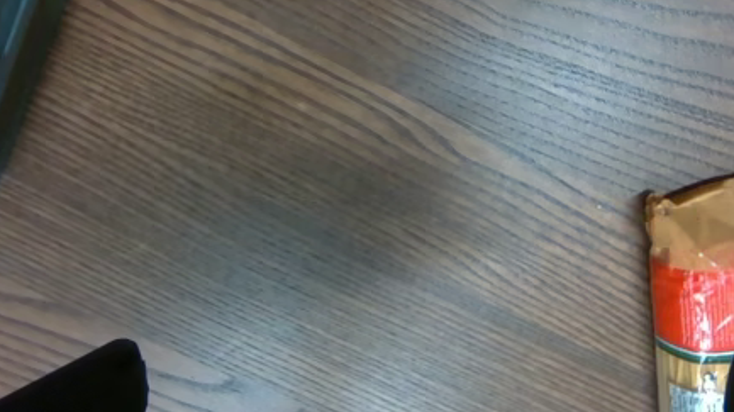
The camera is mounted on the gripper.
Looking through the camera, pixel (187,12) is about 245 mm away.
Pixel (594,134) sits 244 mm from the camera.
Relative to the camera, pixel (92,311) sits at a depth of 282 mm.
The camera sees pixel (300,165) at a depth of 257 mm.
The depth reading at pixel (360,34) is 241 mm.
